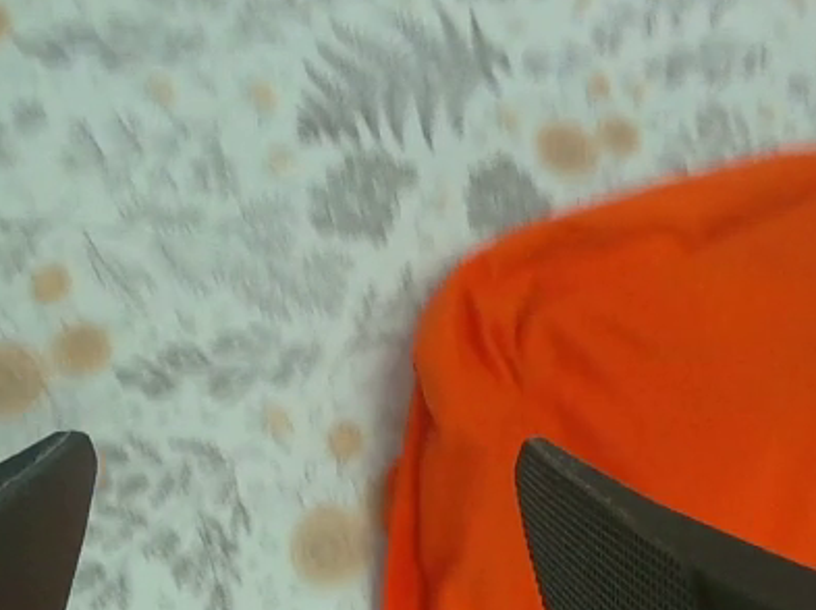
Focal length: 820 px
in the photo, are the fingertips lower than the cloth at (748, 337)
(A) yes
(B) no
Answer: (A) yes
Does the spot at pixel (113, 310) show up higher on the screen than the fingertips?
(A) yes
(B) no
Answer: (A) yes
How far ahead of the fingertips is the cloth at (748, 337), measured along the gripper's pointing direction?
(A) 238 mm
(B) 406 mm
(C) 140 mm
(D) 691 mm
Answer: (A) 238 mm
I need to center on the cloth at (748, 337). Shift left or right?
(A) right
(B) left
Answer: (A) right
